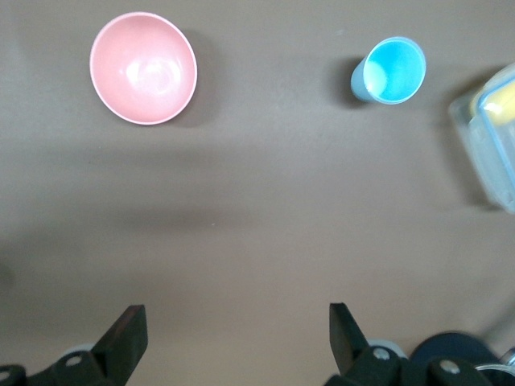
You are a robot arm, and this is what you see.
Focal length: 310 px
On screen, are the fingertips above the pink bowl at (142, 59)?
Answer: No
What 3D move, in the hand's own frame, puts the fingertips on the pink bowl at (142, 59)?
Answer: Left: 14.7 centimetres, up: 21.2 centimetres, forward: 28.6 centimetres
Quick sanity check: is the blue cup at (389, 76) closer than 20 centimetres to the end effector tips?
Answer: No
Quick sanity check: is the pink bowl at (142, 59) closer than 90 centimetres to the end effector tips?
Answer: Yes
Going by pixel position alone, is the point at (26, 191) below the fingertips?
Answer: No
